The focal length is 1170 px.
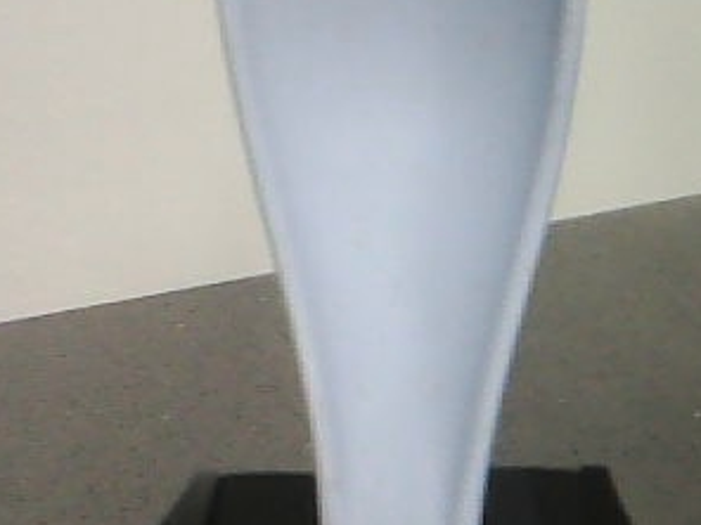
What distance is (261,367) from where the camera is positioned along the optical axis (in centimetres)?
65.9

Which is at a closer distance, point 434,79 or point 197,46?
point 434,79

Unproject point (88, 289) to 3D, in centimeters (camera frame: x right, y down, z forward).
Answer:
(-16.6, 1.8, 75.5)

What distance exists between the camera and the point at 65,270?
2.452ft

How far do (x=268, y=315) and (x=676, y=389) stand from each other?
250mm

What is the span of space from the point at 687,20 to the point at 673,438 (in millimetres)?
325

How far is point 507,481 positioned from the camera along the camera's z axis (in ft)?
0.35

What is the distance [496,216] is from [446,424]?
0.02m

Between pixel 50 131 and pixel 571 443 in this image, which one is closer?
pixel 571 443

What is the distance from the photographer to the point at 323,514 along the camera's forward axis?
0.334 ft

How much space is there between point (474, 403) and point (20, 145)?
648mm

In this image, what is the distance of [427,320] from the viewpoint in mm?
106

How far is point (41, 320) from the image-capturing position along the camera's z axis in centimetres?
74.7

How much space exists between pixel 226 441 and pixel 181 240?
0.633 ft

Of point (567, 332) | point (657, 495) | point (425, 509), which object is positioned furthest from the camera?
point (567, 332)

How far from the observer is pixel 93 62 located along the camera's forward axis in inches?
27.52

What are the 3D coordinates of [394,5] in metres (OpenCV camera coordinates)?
(0.004, -0.024, 0.110)

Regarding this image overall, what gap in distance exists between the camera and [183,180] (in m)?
0.74

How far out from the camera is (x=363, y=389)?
102 mm

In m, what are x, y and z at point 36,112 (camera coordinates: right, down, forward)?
(-0.185, -0.089, 0.704)

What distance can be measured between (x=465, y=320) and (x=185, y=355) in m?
0.59

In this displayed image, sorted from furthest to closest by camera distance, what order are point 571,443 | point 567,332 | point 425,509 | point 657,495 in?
point 567,332 → point 571,443 → point 657,495 → point 425,509

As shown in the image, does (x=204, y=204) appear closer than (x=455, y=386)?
No
